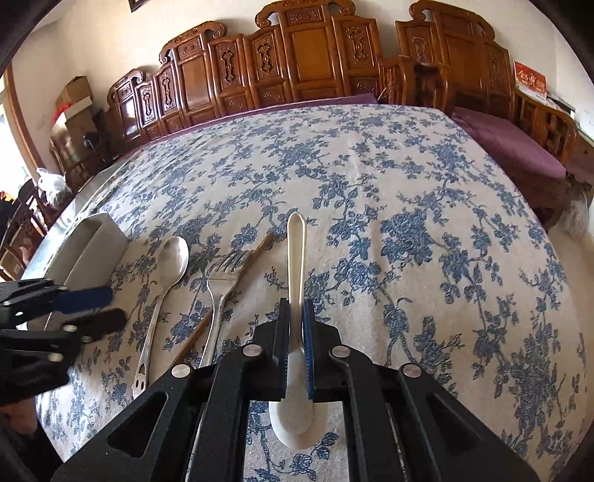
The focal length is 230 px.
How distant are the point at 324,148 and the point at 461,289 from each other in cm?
26.9

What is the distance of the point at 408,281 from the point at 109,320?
0.221 meters

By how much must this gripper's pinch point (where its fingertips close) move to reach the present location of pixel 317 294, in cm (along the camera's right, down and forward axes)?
(1.5, -0.4, 3.5)

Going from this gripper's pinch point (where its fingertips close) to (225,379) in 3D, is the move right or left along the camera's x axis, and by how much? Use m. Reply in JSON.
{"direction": "left", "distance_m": 0.024}

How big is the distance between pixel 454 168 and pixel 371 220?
0.169 metres

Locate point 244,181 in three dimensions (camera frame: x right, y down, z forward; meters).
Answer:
(-0.068, -0.092, 0.292)

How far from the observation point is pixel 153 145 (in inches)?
24.30

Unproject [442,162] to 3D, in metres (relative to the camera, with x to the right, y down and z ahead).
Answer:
(0.202, -0.120, 0.251)

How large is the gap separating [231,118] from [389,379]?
124.4cm

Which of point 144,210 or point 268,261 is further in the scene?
point 144,210

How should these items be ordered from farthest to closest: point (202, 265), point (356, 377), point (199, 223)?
point (199, 223) > point (202, 265) > point (356, 377)

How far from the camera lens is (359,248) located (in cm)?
18.4

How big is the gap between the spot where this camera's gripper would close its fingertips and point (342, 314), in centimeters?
3.8

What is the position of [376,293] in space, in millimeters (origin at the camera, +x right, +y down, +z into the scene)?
(58, 31, 154)

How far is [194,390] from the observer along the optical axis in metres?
0.062

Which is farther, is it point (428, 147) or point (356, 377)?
point (428, 147)

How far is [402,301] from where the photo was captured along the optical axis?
5.75 inches

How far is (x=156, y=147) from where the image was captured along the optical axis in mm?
598

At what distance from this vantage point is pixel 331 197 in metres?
0.235

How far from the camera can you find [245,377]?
0.067 m

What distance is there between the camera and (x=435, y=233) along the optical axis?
0.585ft

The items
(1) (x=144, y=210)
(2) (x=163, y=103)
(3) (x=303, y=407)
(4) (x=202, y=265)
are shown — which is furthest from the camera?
(2) (x=163, y=103)

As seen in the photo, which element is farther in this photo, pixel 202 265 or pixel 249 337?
pixel 202 265

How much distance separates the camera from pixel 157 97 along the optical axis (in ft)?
3.567

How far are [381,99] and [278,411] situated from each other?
108.2 cm

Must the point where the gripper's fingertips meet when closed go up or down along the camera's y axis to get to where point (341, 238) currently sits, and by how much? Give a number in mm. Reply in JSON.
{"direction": "up", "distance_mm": 47}

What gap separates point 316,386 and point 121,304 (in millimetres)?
232
